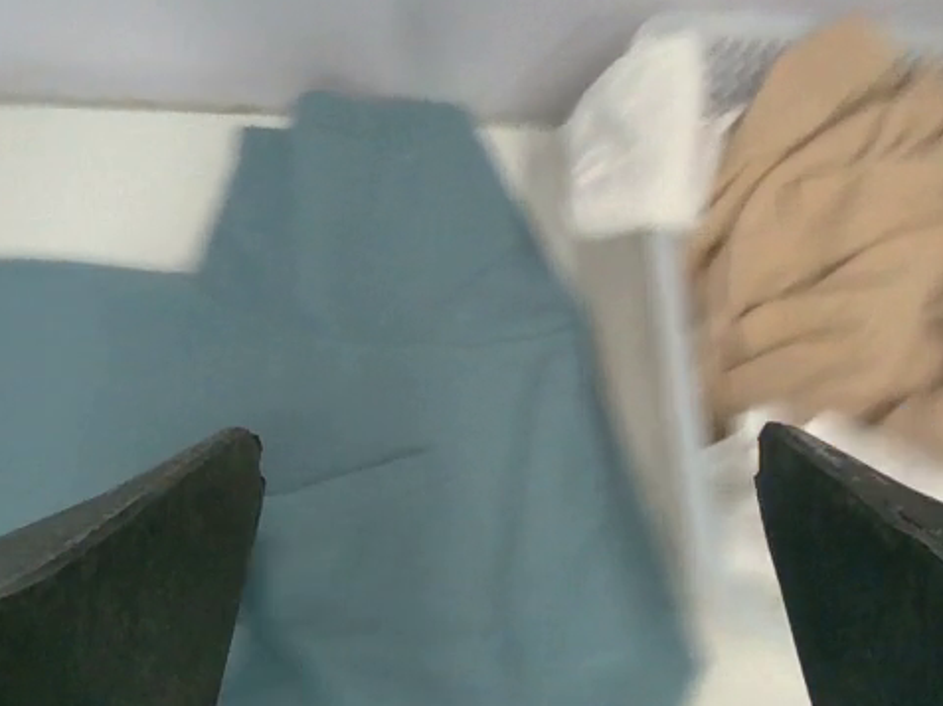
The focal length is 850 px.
[request] Locate a white slatted basket and estimate the distance from the camera (centimetres). If it isn't there, say "not visible".
[reply] (x=748, y=66), 50 cm
